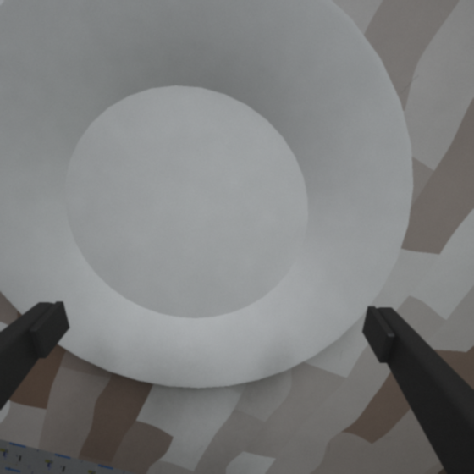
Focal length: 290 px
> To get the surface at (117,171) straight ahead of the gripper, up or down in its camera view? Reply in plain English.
Pointing the TCP at the surface at (117,171) means moving it in the image up.
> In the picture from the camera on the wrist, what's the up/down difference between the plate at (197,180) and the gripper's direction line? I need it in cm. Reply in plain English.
The up/down move of the end effector in its own frame that lines it up with the plate is 3.1 cm up.
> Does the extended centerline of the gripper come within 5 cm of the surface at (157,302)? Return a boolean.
false
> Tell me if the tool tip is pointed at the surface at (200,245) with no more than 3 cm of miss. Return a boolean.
true
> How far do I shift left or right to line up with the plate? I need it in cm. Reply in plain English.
Laterally, the plate lies away from the gripper tips by 1.4 cm to the left.
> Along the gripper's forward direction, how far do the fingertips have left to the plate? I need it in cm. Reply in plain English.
The gripper's remaining advance to be level with the plate is 7.3 cm.
